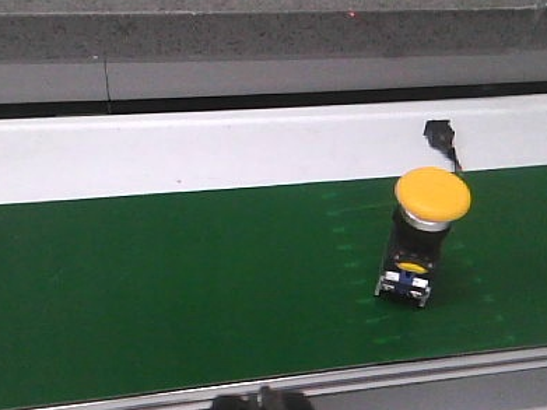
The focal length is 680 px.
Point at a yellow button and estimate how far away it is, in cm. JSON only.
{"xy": [432, 193], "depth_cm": 34.6}
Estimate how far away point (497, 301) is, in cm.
40.2
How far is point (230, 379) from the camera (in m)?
0.36
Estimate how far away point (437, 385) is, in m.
0.45
